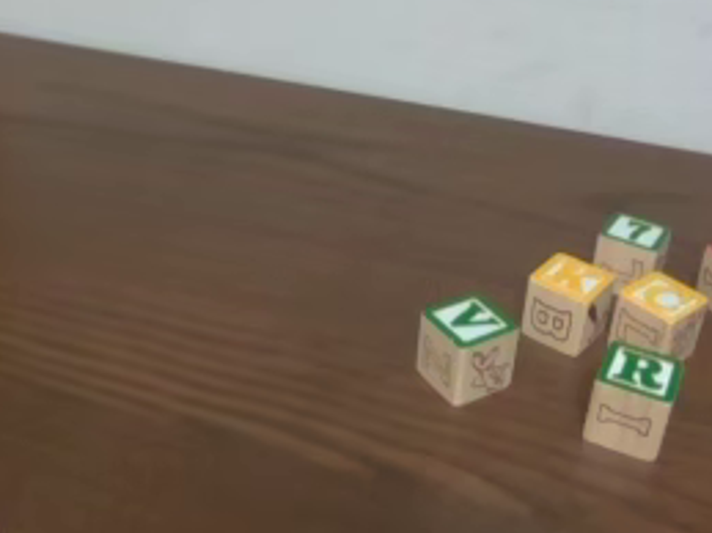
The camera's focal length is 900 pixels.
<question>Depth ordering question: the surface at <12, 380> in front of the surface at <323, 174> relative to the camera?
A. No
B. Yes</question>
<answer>B</answer>
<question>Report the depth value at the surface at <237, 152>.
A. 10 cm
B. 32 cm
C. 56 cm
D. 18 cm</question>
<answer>C</answer>
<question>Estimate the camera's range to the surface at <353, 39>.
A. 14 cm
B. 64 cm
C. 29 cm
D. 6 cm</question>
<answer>B</answer>
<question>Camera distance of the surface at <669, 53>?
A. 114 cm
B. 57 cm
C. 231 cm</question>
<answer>B</answer>
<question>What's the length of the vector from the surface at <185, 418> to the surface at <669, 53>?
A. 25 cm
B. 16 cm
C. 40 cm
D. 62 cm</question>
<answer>C</answer>
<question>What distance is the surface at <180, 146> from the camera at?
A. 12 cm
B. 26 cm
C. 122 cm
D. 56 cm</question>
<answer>D</answer>
